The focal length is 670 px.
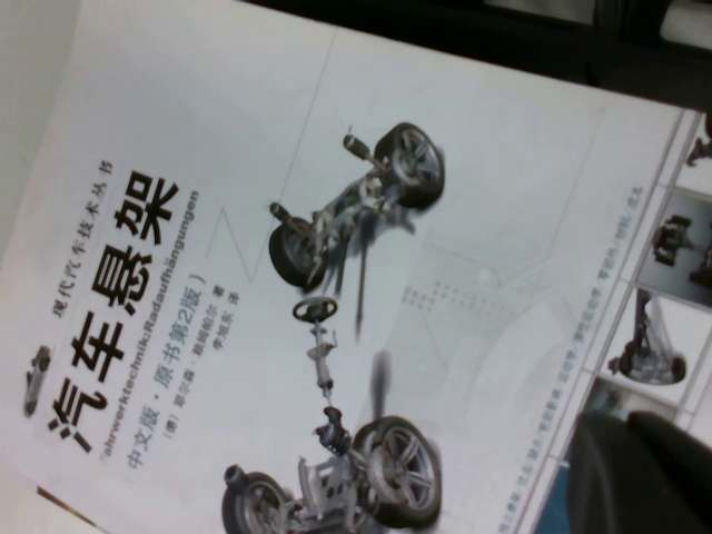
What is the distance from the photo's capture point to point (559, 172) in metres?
0.186

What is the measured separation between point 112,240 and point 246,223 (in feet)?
0.177

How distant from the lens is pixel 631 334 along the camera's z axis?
0.177 m

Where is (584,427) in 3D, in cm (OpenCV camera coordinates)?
(3.8, 2.4, 11.1)

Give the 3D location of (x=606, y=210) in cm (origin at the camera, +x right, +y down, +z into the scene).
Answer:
(6.7, -1.9, 18.0)

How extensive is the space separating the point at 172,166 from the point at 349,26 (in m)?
0.076

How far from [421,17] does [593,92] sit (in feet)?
0.191

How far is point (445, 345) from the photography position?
19.7 cm

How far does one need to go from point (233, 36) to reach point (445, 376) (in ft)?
0.429

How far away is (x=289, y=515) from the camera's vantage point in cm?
21.3

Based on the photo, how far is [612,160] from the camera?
180 millimetres

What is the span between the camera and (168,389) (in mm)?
231

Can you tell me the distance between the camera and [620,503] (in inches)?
3.38

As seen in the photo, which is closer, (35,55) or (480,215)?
(480,215)

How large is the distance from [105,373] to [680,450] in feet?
0.642

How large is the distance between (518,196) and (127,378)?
146 millimetres

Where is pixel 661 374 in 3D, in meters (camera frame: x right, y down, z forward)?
(0.079, 0.024, 0.174)

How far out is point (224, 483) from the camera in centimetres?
22.3

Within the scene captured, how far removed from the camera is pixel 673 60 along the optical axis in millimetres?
181

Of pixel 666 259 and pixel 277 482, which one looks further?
pixel 277 482
